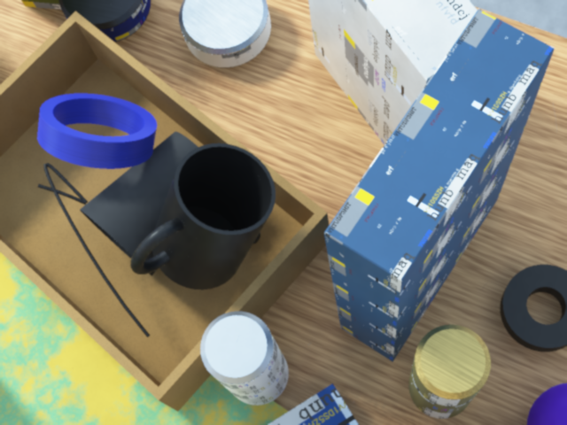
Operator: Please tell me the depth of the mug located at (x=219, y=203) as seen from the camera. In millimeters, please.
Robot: 763 mm
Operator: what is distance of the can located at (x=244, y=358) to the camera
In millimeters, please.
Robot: 661 mm
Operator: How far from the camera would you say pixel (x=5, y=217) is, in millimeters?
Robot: 856 mm
